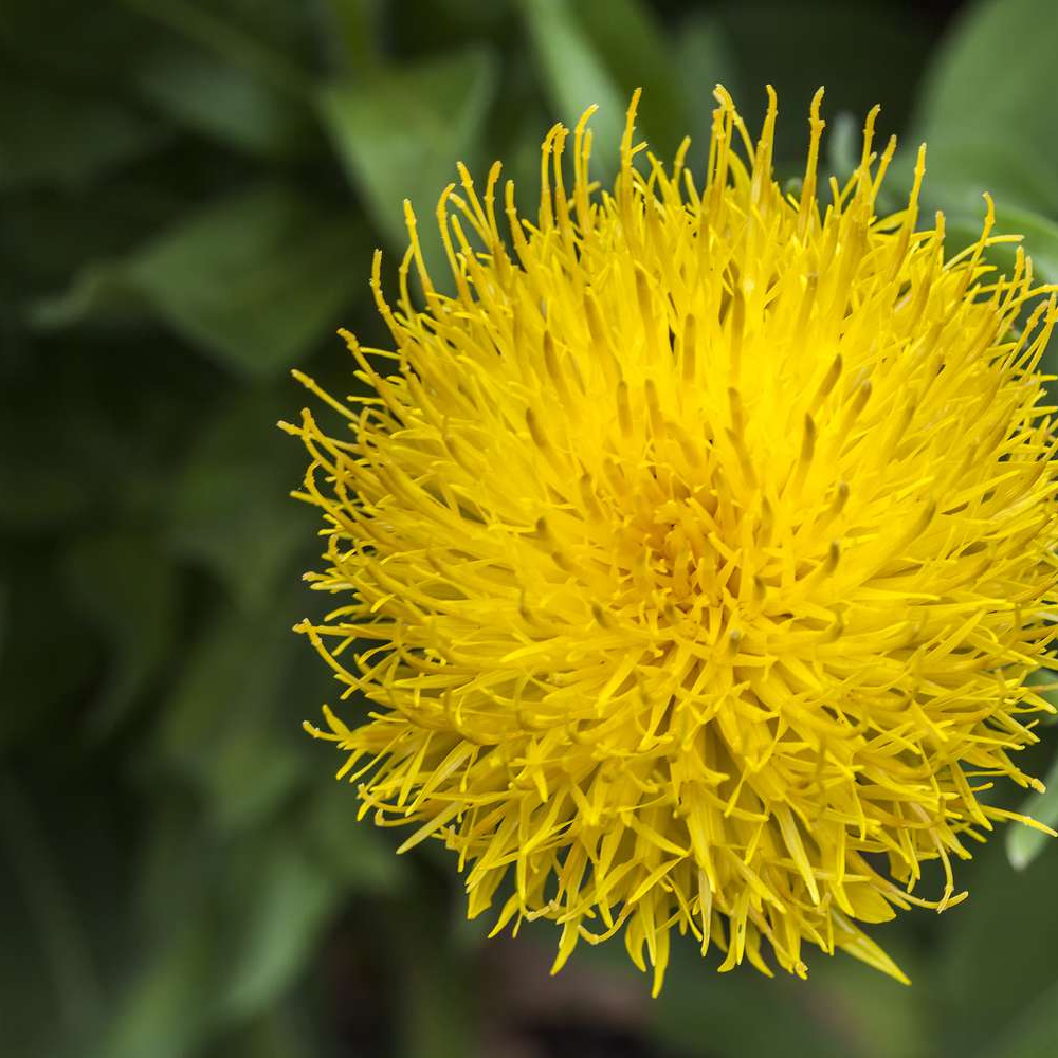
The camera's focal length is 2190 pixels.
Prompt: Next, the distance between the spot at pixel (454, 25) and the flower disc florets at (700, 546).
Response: 0.110 m.

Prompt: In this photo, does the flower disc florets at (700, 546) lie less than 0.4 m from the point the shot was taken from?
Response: Yes.

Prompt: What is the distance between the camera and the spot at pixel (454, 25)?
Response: 0.276 m.

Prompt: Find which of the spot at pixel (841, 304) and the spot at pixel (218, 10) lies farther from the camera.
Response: The spot at pixel (218, 10).

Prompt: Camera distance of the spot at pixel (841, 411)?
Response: 0.190 m.

